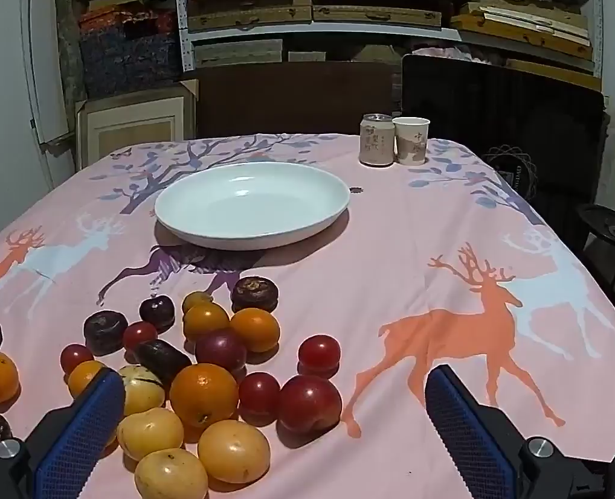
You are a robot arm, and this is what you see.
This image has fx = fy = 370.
Work out how far the spot at (145,320) is from the camera's viewpoint. Measure in m. Reply in plain English.

The depth is 0.30 m.

Could you check which is nearer to the camera, the spot at (119,132) or the spot at (528,251)? Reply in plain English.

It's the spot at (528,251).

How far into the scene is the spot at (466,96), counting from the camera (m)? Reply in plain English.

Its depth is about 1.30 m.

How much further away from here is the spot at (263,29) than the spot at (279,294) (m)? Reply in plain English.

That's about 1.00 m.

Find the depth of the spot at (276,43). Measure in m. Reply in plain English.

1.41 m from the camera.

